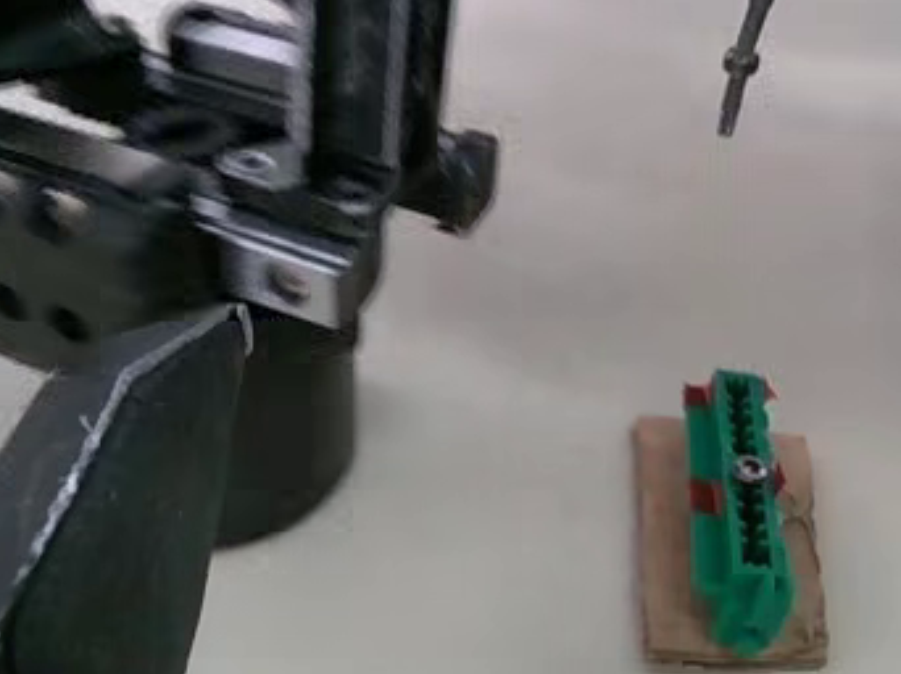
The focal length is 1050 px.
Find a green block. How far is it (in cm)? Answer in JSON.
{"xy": [741, 567], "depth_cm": 14.8}
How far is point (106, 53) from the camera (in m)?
0.150
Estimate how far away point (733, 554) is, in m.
0.150
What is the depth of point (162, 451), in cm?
7.9
